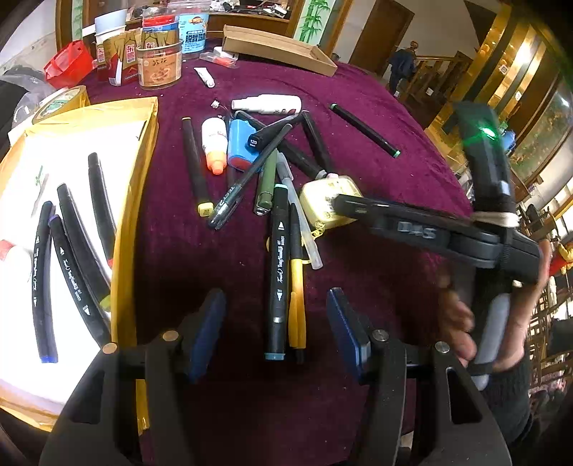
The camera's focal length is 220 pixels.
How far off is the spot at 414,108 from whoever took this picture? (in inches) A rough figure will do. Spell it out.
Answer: Ninety inches
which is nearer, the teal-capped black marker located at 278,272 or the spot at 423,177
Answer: The teal-capped black marker located at 278,272
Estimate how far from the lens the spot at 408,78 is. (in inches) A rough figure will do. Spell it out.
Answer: Eighty-four inches
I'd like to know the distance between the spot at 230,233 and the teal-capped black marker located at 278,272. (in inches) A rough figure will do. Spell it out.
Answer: Two inches
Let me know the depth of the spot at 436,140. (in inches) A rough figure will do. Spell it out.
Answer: Sixty-four inches
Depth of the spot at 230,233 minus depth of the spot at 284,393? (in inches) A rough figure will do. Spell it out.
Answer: Two inches
